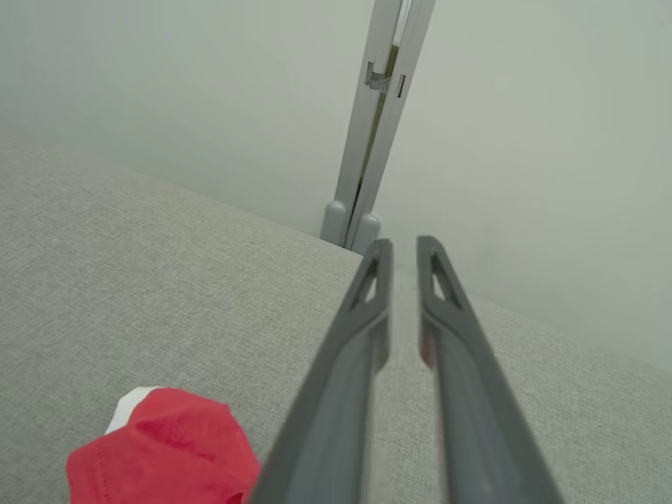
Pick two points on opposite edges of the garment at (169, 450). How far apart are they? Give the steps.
True size: about 8.9 cm
Edge pixels: (75, 450), (253, 450)
Size in the image = 253 - 75 = 178 px
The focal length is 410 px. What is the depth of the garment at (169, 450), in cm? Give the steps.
Distance from the camera = focal length * true size / size in the image = 410 * 8.9 / 178 = 20.5 cm
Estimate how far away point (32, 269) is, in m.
0.331
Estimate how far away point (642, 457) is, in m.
0.360
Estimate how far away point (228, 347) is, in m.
0.324
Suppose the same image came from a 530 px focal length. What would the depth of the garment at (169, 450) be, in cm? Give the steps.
Distance from the camera = focal length * true size / size in the image = 530 * 8.9 / 178 = 26.5 cm
